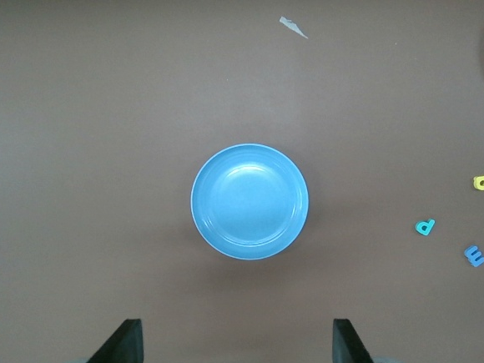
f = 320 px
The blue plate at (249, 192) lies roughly 40.2 cm from the fingertips.
